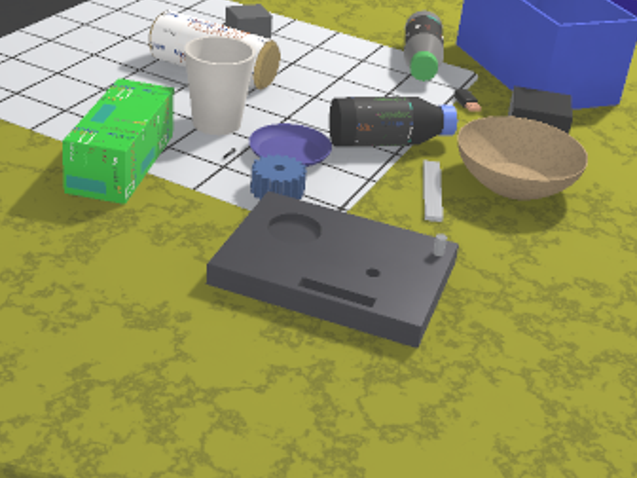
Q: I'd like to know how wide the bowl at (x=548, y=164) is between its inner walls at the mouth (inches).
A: 4.6
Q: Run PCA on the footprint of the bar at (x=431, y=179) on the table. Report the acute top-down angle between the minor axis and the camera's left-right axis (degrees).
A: 1
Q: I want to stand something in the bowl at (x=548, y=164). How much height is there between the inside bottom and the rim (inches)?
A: 1.4
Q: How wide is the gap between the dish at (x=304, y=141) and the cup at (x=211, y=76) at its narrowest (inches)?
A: 0.9
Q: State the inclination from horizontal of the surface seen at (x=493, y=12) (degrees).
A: 90
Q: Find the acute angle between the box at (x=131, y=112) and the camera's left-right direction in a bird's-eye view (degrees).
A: 79
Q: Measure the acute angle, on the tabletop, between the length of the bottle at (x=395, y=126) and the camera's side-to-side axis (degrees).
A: 12
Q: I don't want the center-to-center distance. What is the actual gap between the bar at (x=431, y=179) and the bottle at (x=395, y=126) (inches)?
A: 0.9
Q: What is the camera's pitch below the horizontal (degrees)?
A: 34
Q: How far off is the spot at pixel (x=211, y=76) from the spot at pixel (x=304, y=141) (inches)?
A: 4.3
